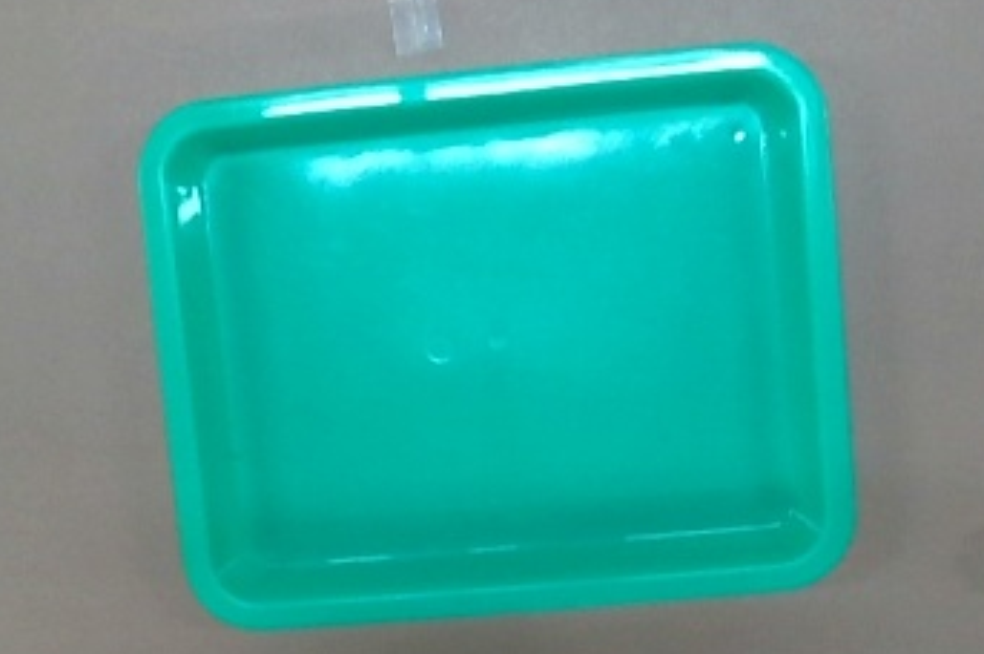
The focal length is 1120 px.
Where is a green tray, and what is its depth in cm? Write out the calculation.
Location: (506, 342)
Edges: (162, 374), (842, 310)
Span in pixels = √((842 - 162)² + (374 - 310)²) = 683 px
Actual span ≈ 33.0 cm
Depth = focal length × actual span / span in pixels = 1120 × 33.0 / 683 = 54.1 cm
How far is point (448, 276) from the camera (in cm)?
56.4
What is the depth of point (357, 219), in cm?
56.4
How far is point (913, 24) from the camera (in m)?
0.539
